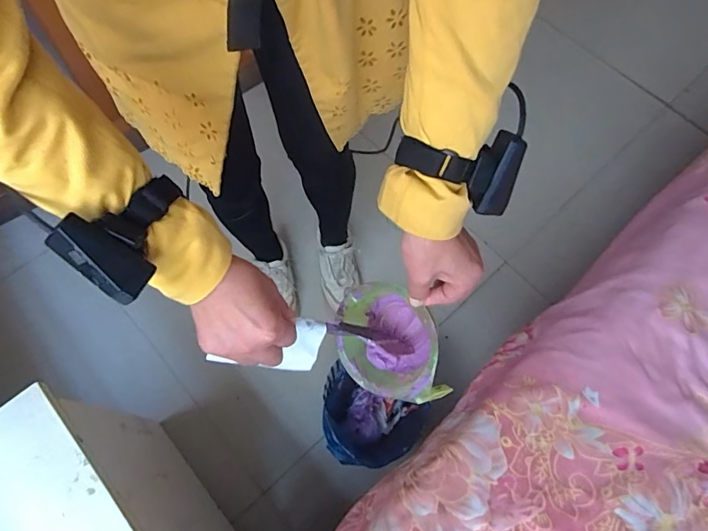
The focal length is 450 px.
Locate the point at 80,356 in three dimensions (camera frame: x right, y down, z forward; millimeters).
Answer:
(-650, 216, 1043)

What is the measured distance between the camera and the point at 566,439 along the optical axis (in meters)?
0.640

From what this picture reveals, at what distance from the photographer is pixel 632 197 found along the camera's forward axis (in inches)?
54.69

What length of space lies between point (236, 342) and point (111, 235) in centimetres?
13.5

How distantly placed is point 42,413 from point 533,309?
3.354 feet

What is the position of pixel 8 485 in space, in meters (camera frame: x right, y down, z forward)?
(-0.383, 0.244, 0.483)

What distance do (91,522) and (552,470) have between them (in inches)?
22.52

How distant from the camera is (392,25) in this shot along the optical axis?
0.560m

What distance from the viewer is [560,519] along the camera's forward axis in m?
0.597

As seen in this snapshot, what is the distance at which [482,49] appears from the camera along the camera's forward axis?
32.7 cm

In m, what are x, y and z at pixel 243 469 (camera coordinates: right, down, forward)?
(-0.237, 0.435, 0.952)

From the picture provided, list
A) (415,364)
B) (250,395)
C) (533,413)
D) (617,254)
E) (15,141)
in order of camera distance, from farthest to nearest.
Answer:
(250,395) > (617,254) > (533,413) > (415,364) > (15,141)

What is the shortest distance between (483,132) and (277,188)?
0.788 m

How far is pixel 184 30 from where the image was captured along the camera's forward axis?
0.448m

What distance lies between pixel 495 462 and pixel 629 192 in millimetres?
1126

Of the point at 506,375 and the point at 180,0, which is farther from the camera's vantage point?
the point at 506,375

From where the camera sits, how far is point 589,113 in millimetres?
1547

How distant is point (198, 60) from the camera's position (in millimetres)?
479

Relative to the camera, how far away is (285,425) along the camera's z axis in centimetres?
100.4

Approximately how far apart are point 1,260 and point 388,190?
3.693 feet

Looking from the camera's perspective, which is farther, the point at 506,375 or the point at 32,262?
the point at 32,262

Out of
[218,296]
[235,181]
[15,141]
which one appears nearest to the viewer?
[15,141]

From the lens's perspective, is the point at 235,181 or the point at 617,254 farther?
the point at 617,254
